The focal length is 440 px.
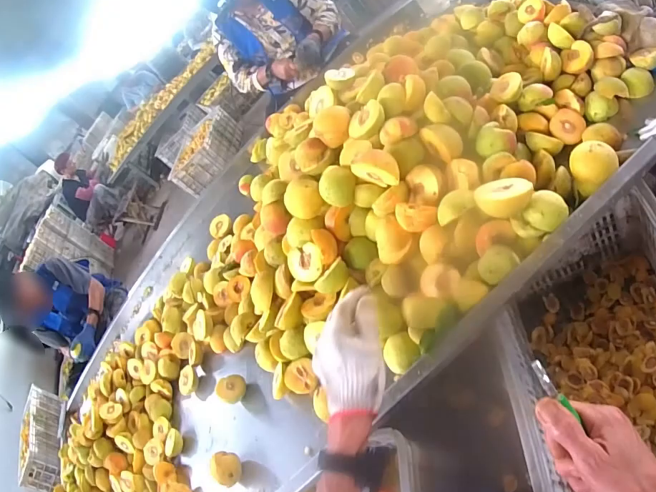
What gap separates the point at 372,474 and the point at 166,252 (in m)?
1.12

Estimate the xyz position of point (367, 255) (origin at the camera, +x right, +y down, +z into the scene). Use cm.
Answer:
(6.5, 1.5, 71.8)

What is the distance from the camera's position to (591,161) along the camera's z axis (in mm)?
513

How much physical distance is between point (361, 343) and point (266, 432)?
0.41 meters

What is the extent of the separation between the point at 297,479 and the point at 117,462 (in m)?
0.74

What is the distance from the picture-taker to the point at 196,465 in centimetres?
86.8

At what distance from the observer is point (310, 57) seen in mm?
1456

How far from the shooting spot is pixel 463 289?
1.889 ft

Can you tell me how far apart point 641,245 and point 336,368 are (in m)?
0.73

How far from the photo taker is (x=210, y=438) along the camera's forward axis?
87.4 centimetres

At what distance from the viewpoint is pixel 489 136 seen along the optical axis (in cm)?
62.2

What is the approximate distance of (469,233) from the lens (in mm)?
593

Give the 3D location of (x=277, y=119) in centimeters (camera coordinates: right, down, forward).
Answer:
(-17.4, -38.9, 133.5)

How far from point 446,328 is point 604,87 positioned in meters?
0.49

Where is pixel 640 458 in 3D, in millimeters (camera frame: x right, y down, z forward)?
(218, 156, 231)

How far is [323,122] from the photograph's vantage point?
75.1cm

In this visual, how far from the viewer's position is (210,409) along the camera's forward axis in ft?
3.03
